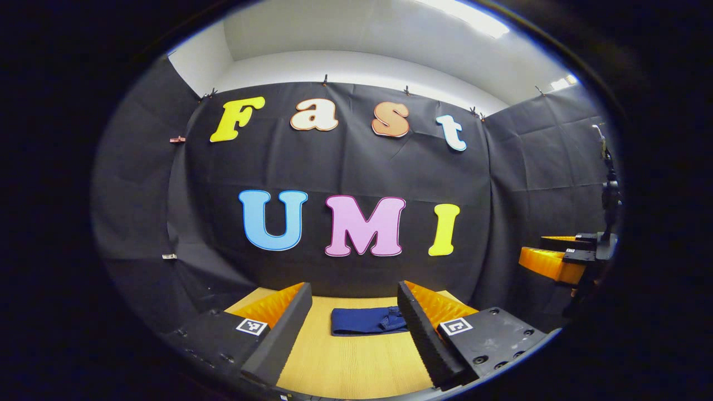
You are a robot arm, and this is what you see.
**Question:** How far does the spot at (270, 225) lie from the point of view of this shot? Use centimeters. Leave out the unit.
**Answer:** 78.2

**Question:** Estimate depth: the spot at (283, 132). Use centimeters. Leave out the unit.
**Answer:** 83.6

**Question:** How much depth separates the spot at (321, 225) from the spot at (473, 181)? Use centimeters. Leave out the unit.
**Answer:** 14.6

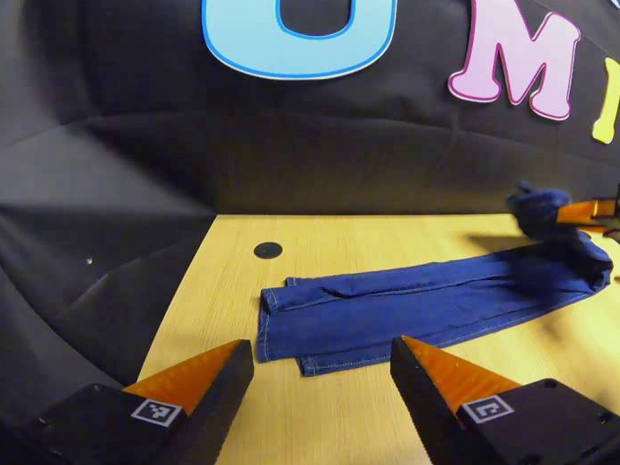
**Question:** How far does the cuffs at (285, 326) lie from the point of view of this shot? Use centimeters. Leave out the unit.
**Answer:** 38.2

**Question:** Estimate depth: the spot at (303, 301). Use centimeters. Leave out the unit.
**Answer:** 42.1

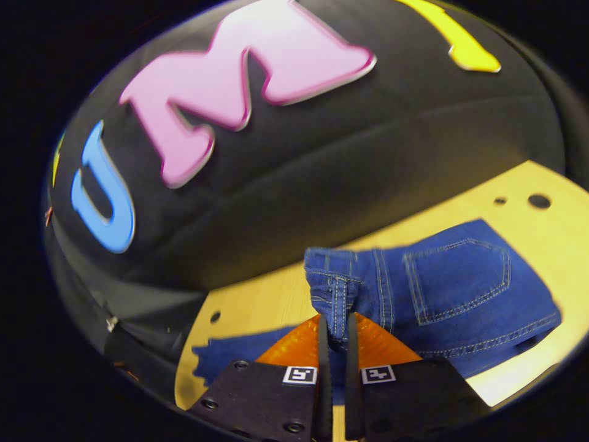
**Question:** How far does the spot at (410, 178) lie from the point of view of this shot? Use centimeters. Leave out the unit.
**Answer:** 26.9

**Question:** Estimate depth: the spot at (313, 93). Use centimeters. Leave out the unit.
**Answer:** 19.7

